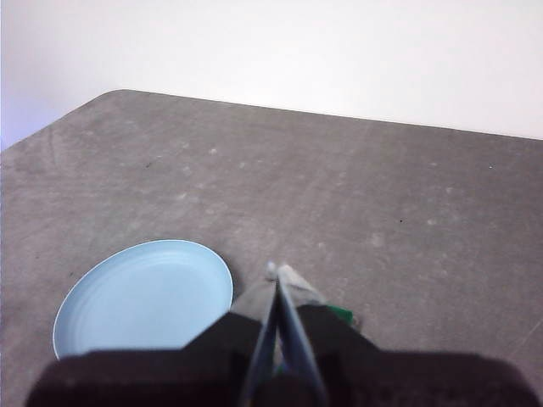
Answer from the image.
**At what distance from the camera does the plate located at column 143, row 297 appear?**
Roughly 47.2 cm.

